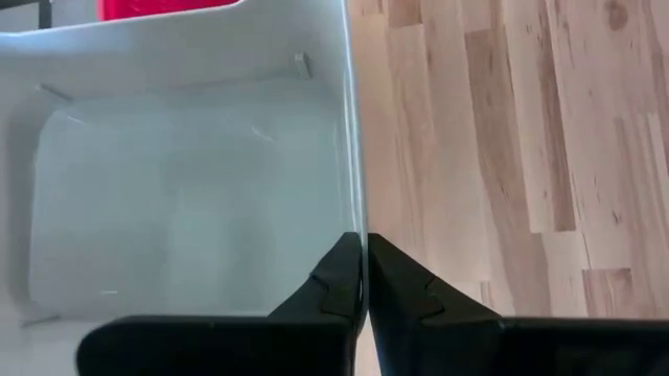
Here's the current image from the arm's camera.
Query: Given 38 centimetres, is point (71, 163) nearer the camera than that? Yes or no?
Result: Yes.
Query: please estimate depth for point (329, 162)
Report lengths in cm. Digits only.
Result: 17.8
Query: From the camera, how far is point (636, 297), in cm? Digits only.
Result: 33.2
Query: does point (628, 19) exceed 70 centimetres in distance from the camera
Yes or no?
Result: No.
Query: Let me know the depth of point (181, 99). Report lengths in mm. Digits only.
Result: 192
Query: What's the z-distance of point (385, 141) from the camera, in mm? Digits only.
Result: 392
